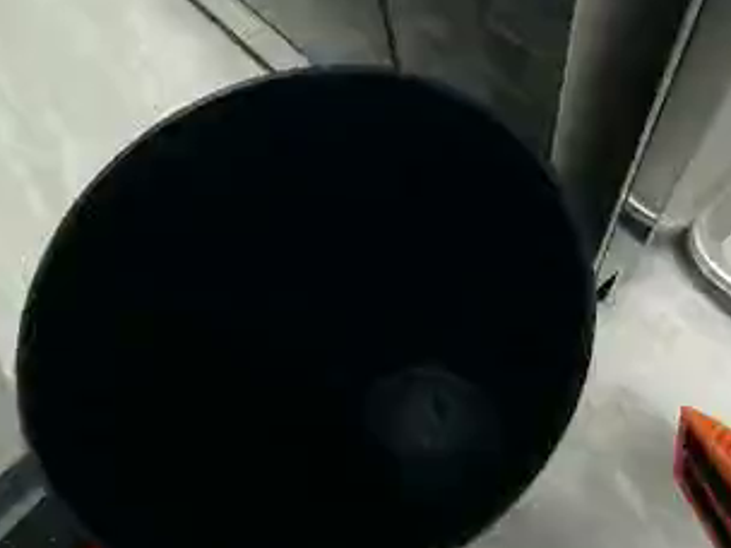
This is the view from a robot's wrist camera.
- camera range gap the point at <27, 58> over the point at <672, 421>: 161 mm.
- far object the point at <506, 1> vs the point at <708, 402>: The point at <708, 402>.
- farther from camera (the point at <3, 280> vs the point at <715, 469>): The point at <3, 280>.
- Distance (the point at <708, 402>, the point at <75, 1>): 431 mm.
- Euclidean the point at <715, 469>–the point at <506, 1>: 128 mm.
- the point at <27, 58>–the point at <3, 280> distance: 150 mm.
